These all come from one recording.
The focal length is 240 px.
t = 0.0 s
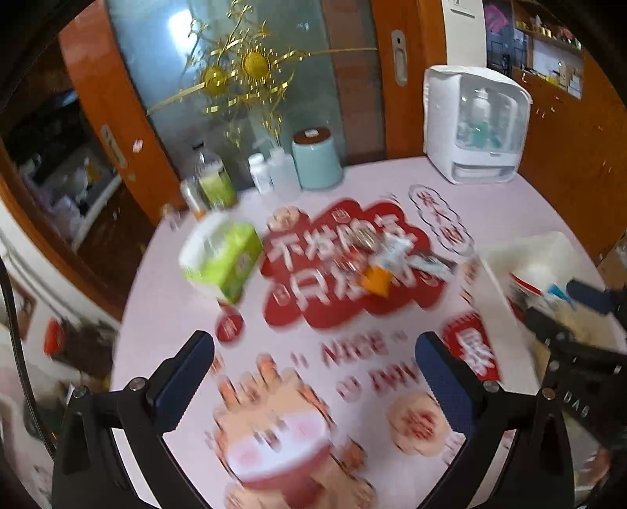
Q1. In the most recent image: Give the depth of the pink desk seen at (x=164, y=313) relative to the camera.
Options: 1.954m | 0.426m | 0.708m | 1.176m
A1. 0.426m

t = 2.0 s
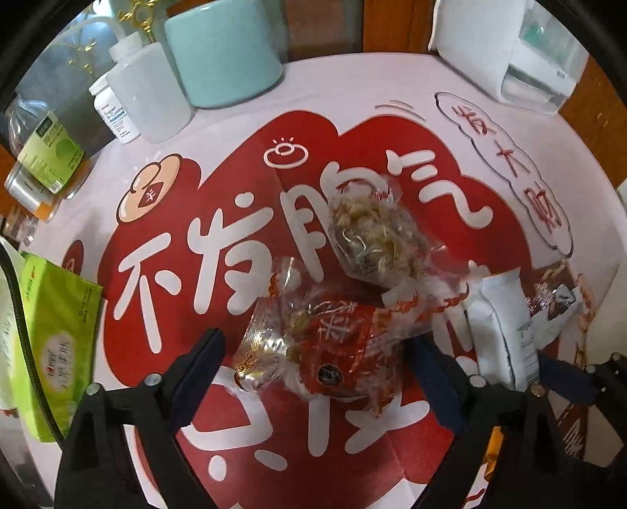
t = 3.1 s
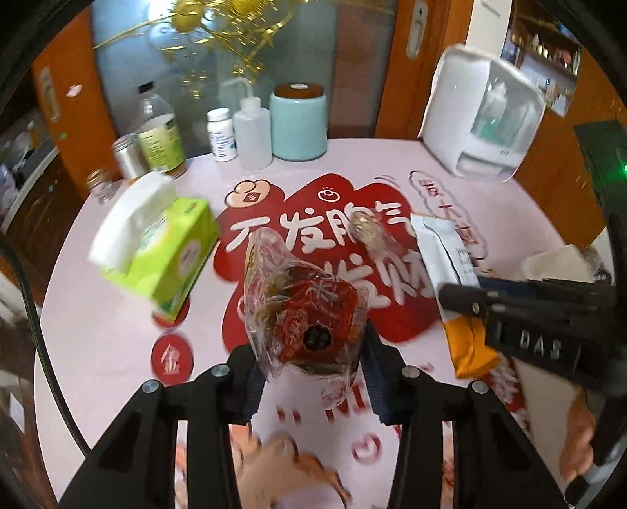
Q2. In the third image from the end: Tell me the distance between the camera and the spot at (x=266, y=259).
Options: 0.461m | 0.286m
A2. 0.461m

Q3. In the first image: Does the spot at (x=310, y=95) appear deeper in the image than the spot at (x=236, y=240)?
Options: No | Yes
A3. Yes

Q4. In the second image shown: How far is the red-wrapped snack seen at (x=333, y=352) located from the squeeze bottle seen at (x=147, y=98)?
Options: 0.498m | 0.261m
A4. 0.261m

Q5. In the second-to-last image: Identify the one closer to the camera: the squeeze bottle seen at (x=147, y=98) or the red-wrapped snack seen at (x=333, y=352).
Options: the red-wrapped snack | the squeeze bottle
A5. the red-wrapped snack

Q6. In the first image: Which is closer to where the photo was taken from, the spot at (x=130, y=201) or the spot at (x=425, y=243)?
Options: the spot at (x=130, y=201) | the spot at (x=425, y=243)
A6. the spot at (x=425, y=243)

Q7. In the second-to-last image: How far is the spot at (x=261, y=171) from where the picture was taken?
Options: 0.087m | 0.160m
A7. 0.160m

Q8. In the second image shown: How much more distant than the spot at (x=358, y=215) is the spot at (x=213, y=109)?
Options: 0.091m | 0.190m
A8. 0.091m

